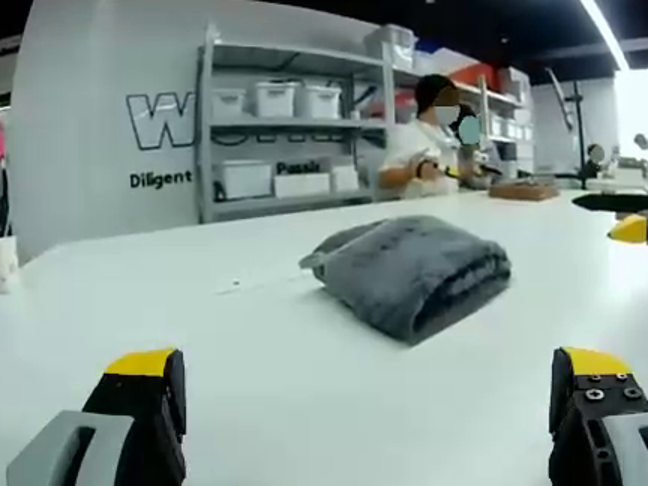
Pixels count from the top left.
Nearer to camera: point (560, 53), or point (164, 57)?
point (164, 57)
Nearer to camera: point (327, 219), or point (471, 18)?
point (327, 219)
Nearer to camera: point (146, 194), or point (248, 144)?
point (146, 194)
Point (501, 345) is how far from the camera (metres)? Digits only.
0.21
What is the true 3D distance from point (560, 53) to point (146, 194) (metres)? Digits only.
5.78
